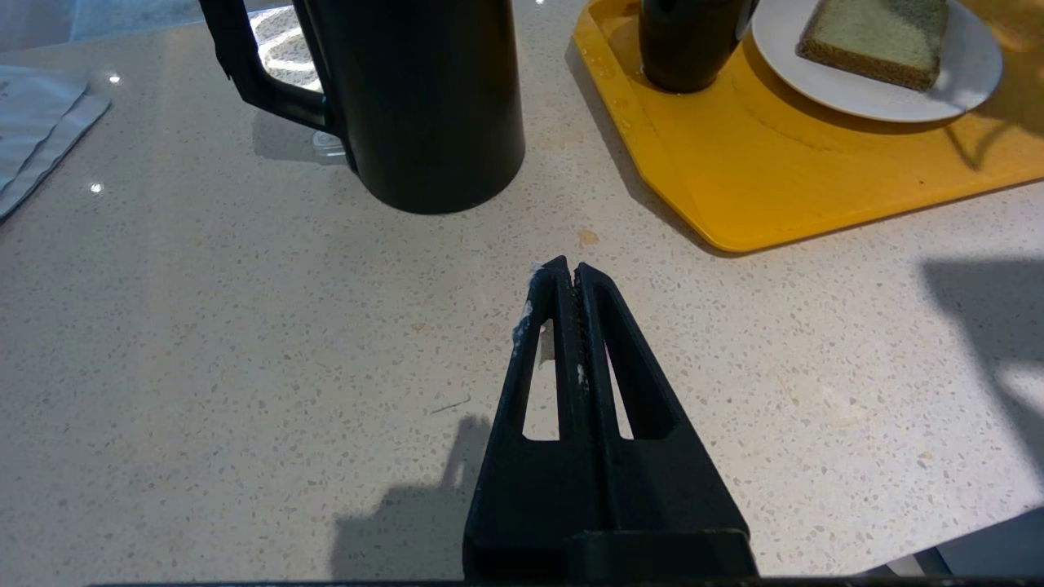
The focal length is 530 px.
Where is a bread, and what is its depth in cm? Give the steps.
Position in the image: (871, 37)
Edge pixels: (807, 26), (940, 46)
Apparent size = sqrt((940 - 807)**2 + (46 - 26)**2) = 134 px
Actual size ~ 10.8 cm
Depth = focal length * actual size / apparent size = 530 * 10.8 / 134 = 42.7 cm
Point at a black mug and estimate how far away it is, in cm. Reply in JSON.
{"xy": [418, 103], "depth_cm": 31.0}
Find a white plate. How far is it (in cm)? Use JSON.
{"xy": [878, 100], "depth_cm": 43.4}
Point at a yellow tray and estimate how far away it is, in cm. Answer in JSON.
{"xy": [773, 169], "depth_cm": 41.0}
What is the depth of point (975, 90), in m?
0.428
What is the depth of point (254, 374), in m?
0.331
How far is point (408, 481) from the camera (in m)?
0.299
